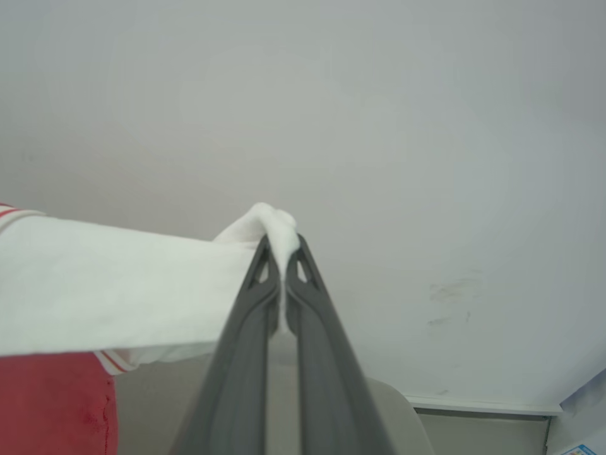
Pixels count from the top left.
How far from point x=307, y=193 is point x=212, y=103? Give it in cm. No need to be exact. Write numbers in words. -> Nineteen centimetres.
Which is closest to the camera between point x=209, y=68 and point x=401, y=224? -> Point x=209, y=68.
Looking at this photo, what's the depth of point x=367, y=350? Give it in cm. No need to be exact. Write numbers in words. -> Seventy centimetres.
How far off is point x=209, y=68 from point x=401, y=224? Give it in cm. No need to be exact. Write numbers in words. -> Thirty-eight centimetres.
which one is more distant point x=212, y=103 or point x=307, y=193 -> Point x=307, y=193.
Let me know the depth of point x=405, y=174. Give it in cm. No need to be exact. Write numbers in words. -> Forty-eight centimetres.
Give an estimate of the distance between point x=405, y=174 and point x=492, y=365. Give it in cm. No need to be exact. Write numbers in words. -> Fifty-nine centimetres.
distance camera point x=492, y=365
Give it in cm. No need to be exact. Write numbers in words. -> Seventy-eight centimetres.
